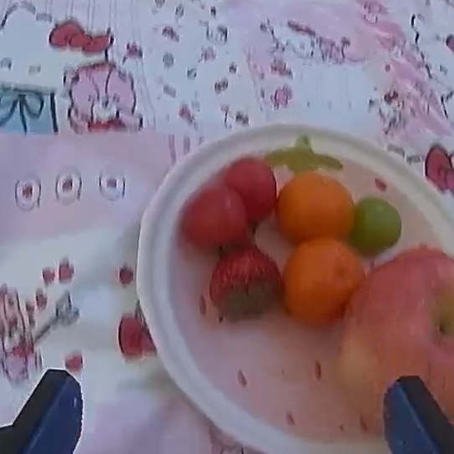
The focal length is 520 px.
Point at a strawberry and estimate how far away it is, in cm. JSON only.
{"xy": [244, 280], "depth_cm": 23.9}
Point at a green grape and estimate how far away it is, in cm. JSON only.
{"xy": [374, 223], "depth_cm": 28.1}
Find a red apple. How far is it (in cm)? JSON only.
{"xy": [428, 335], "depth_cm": 19.0}
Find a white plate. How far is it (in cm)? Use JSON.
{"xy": [170, 330], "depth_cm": 22.8}
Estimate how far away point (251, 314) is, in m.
0.248
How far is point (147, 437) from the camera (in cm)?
20.7
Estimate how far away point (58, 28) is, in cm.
31.6
